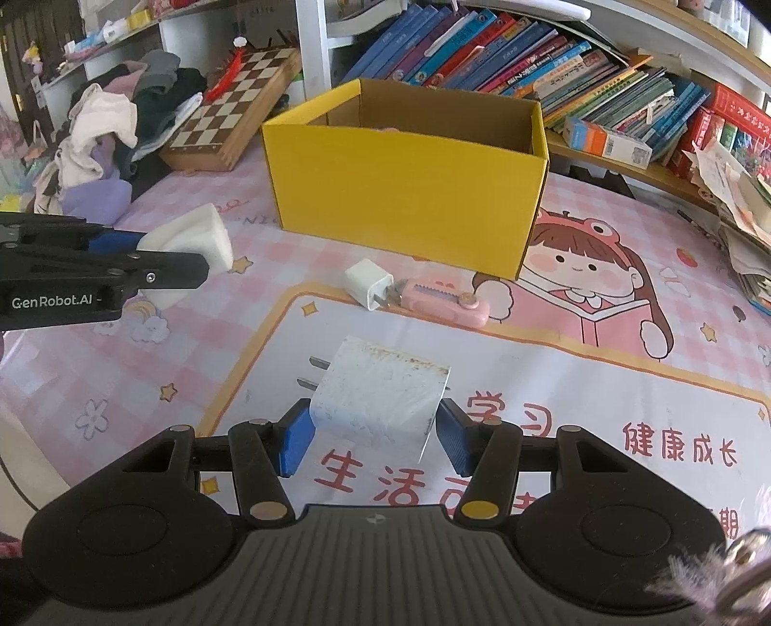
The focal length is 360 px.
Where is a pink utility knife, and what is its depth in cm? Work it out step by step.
Location: (444, 301)
Edges: (389, 288), (488, 314)
Apparent size = sqrt((488 - 389)^2 + (314 - 288)^2) = 102 px
Real size ≈ 7.9 cm
Depth = focal length * real size / apparent size = 360 * 7.9 / 102 = 27.9 cm
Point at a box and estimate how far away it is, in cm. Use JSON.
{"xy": [410, 193], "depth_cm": 27.7}
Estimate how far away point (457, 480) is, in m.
0.19
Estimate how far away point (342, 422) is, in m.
0.13
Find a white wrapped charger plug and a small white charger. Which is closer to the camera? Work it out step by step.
White wrapped charger plug: at (381, 390), depth ≈ 13.2 cm
Small white charger: at (369, 284), depth ≈ 26.9 cm
Compare the depths: 13.2 < 26.9
Closer to the camera: white wrapped charger plug
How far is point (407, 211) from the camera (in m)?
0.29
